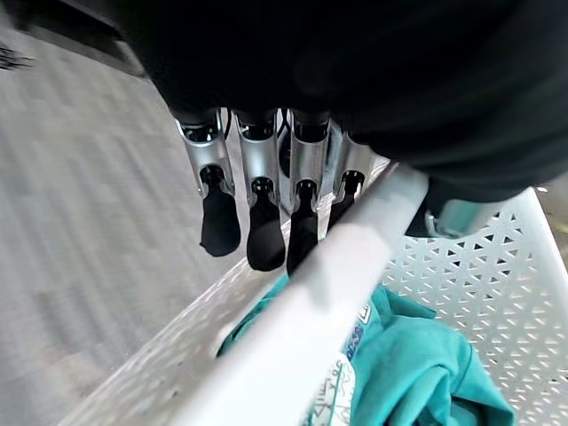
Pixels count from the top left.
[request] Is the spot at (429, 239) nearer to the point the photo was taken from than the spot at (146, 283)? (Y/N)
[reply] Y
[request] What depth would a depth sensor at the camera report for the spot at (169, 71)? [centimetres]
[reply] 6.6 cm
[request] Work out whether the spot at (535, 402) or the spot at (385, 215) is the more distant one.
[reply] The spot at (535, 402)
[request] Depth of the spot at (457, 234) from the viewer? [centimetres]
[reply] 9.3 cm
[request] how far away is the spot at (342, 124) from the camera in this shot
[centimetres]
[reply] 7.1 cm
